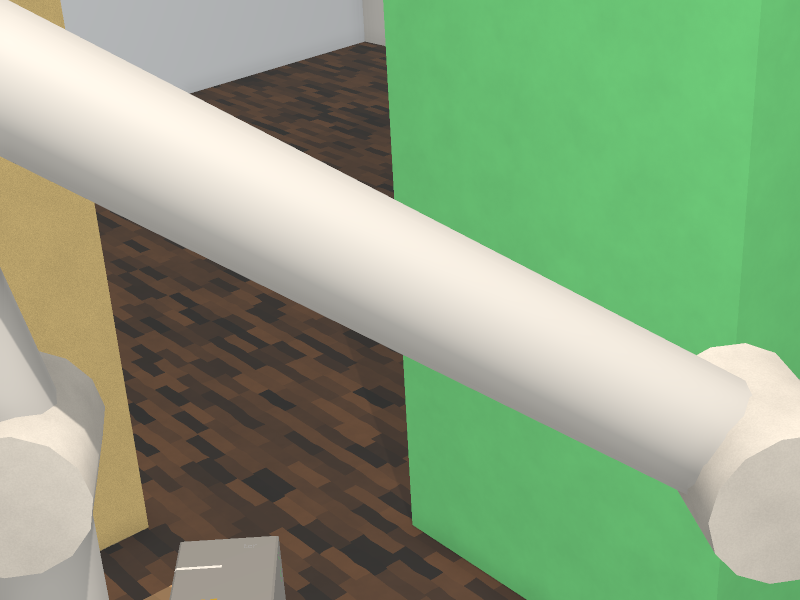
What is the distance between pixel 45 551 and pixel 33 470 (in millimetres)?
42

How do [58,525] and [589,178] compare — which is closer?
[58,525]

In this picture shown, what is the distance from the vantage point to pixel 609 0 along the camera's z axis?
53.69 inches

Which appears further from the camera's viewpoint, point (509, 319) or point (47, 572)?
point (47, 572)

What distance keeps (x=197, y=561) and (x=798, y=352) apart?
1.15m

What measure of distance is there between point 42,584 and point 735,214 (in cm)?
93.4

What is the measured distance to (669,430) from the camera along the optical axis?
1.687 feet

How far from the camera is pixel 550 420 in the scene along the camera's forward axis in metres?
0.52

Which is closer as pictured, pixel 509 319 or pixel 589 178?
pixel 509 319

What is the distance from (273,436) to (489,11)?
102.7 centimetres

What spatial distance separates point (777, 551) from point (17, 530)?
0.32 m

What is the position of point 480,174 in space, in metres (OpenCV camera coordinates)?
(0.102, -0.159, 1.618)

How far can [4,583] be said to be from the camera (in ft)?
1.89

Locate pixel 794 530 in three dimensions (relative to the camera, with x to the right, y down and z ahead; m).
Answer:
(0.160, 0.094, 0.519)

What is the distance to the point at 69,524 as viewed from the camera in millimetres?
551

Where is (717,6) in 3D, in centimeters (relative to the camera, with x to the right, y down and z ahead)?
(31.4, -29.0, 126.0)

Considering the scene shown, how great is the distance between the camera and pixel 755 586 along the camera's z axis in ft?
5.23

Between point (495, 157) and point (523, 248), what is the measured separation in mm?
119

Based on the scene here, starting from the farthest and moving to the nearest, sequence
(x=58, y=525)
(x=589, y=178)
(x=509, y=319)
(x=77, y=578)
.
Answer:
(x=589, y=178), (x=77, y=578), (x=58, y=525), (x=509, y=319)

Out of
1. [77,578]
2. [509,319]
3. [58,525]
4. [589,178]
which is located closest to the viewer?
[509,319]

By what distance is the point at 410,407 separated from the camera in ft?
6.29

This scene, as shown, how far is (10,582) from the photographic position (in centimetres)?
57.5

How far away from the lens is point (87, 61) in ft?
1.56
